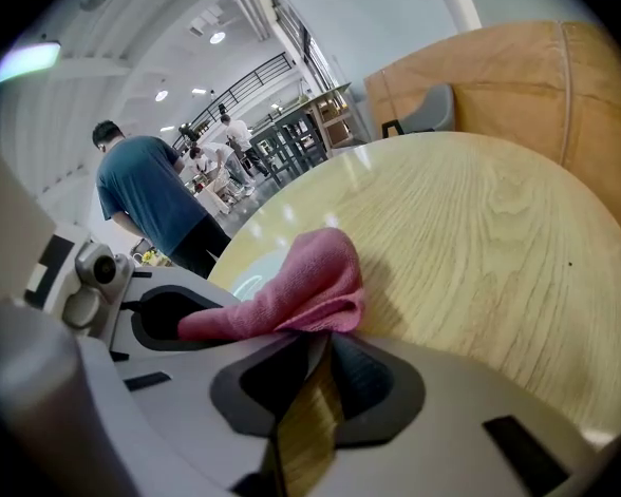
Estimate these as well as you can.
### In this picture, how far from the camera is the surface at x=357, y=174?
It's 10in away.

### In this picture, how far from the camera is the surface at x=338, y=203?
It's 9in away.

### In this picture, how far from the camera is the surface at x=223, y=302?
It's 4in away.

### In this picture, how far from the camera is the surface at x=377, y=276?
It's 5in away.

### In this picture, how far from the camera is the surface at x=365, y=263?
It's 5in away.

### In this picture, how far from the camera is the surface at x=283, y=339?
It's 3in away.

